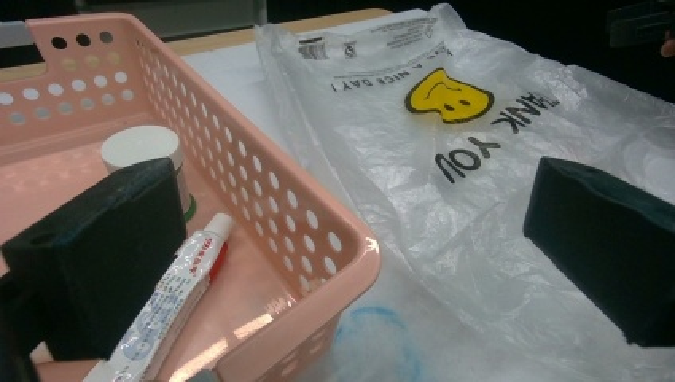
the white tube located at (171, 300) to the white lid located at (144, 147) dist ... 3.4 inches
nearest pick (pixel (145, 266), pixel (430, 347)) ... pixel (145, 266)
range to the white lid located at (144, 147) ... 7.5 inches
the white tube located at (171, 300) z-depth ... 6.6 inches
camera depth of pixel (655, 363) ... 7.4 inches
pixel (433, 132) range from camera ... 12.6 inches
pixel (607, 142) depth ... 13.3 inches
